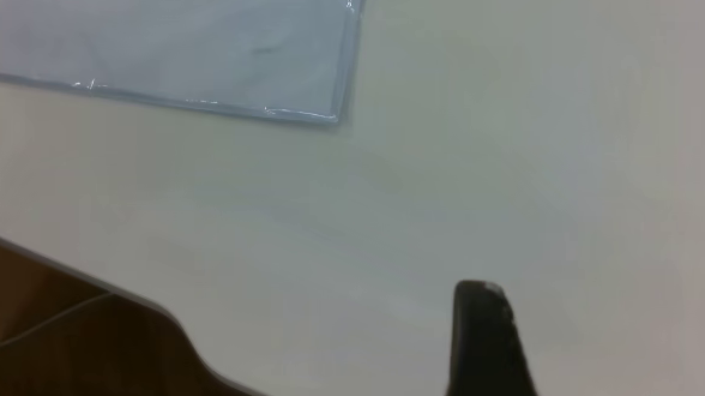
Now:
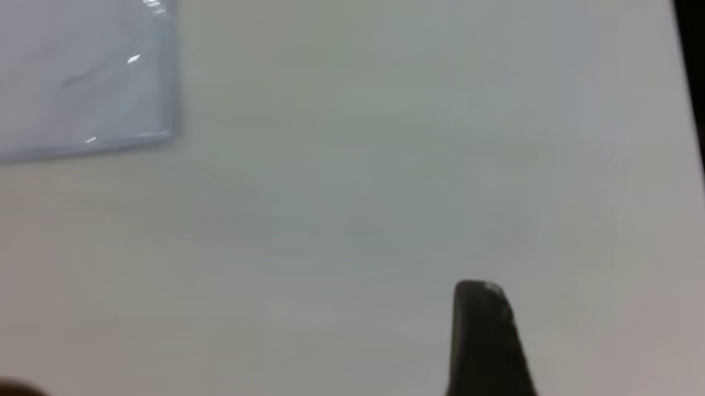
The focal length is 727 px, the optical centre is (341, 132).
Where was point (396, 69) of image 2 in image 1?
[565, 107]
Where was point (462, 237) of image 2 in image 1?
[601, 288]
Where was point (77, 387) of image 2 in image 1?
[208, 329]
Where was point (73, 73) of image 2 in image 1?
[261, 46]
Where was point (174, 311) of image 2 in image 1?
[307, 284]
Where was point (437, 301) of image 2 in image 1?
[562, 345]
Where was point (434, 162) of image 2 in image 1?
[587, 207]
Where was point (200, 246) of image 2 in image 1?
[342, 231]
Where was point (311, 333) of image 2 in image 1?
[431, 340]
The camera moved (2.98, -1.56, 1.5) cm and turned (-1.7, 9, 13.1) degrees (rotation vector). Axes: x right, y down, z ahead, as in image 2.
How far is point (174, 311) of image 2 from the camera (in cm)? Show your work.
In image 1: (307, 284)
Lens distortion: small
Without the rotation = (307, 284) rotated by (1.7, -9, -13.1) degrees = (226, 281)
Disparity in x = 226 - 174 = 52 px
Pixels from centre = 226 - 341 = -115 px
Depth = (focal length * move right - pixels from centre * move ahead) / disparity = (727 * 2.98 - (-115) * 1.5) / 52 = (2166.46 - (-172.5)) / 52 = 2338.96 / 52 = 45.0 cm
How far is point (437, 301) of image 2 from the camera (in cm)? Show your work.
In image 1: (562, 345)
Lens distortion: small
Without the rotation = (562, 345) rotated by (1.7, -9, -13.1) degrees = (479, 274)
Disparity in x = 479 - 437 = 42 px
Pixels from centre = 479 - 341 = 138 px
Depth = (focal length * move right - pixels from centre * move ahead) / disparity = (727 * 2.98 - 138 * 1.5) / 42 = (2166.46 - 207) / 42 = 1959.46 / 42 = 46.7 cm
